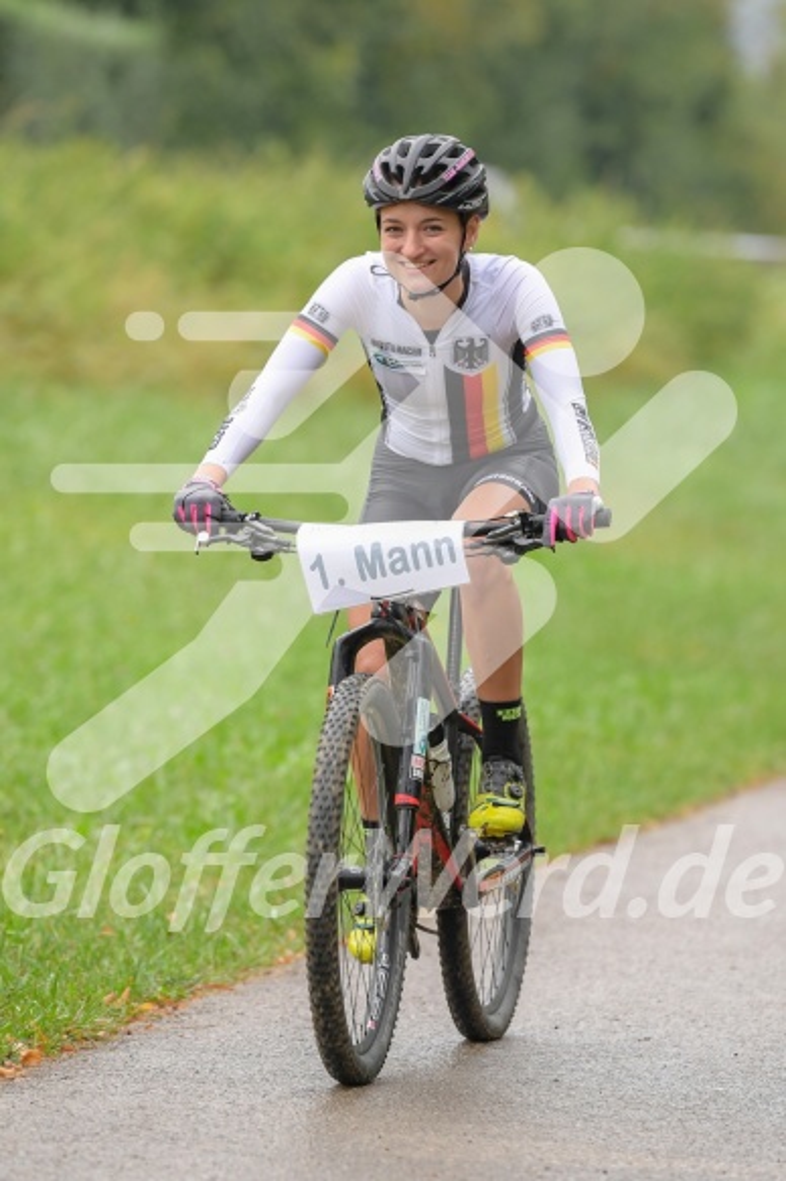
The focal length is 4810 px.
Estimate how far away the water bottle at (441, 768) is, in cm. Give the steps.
Edges: (437, 725), (447, 812)
True size ≈ 24.6 cm
Apparent size = √((447 - 437)² + (812 - 725)²) = 88 px
Distance from the camera = focal length × true size / apparent size = 4810 × 24.6 / 88 = 1344.6 cm
